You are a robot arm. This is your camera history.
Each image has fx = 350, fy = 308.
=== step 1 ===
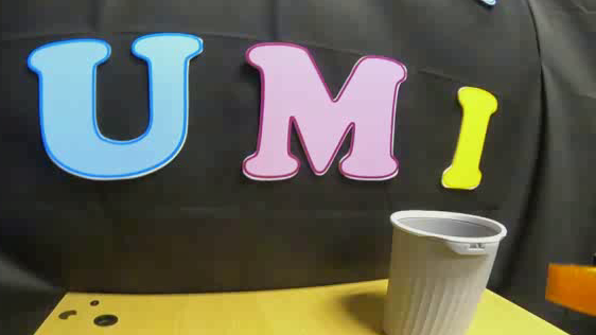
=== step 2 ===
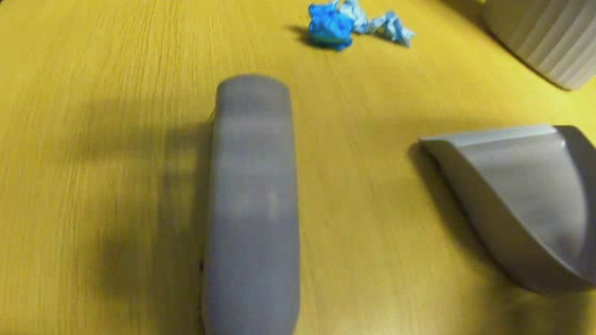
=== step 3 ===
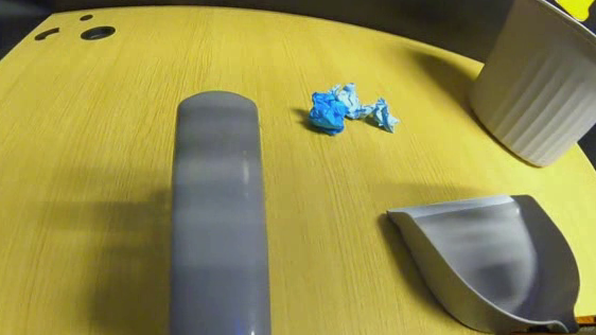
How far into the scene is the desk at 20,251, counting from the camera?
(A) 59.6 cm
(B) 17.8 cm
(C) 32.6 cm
(B)
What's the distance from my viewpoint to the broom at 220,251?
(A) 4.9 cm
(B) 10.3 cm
(B)
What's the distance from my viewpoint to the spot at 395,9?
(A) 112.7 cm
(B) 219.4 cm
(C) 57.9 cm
(C)
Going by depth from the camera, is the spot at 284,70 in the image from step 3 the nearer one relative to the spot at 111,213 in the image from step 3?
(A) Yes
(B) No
(B)
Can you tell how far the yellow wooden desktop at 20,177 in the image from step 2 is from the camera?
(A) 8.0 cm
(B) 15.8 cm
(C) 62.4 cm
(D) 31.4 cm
(B)
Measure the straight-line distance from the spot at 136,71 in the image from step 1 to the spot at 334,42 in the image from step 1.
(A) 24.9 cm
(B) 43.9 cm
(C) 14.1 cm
(B)
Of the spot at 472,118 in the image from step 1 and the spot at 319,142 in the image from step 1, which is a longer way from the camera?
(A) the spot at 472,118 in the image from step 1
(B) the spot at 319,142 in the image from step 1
(A)
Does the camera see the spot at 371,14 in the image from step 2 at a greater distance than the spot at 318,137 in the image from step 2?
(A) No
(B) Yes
(B)
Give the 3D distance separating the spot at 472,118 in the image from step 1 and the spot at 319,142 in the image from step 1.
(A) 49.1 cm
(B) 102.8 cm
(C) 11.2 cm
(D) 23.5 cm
(A)
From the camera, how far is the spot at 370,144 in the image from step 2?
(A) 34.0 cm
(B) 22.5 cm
(B)
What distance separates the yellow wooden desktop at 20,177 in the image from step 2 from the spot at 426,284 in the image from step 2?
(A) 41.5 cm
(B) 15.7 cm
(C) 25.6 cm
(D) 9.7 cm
(C)
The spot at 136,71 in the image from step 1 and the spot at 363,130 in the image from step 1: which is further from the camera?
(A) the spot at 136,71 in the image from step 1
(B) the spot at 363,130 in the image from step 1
(B)
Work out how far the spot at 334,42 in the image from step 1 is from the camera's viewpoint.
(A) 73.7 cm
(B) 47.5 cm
(A)
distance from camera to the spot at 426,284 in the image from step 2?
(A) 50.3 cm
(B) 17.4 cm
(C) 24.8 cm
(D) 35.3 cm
(B)
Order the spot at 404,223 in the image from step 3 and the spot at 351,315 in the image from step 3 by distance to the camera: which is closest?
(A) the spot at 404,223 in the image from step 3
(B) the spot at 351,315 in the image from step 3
(B)
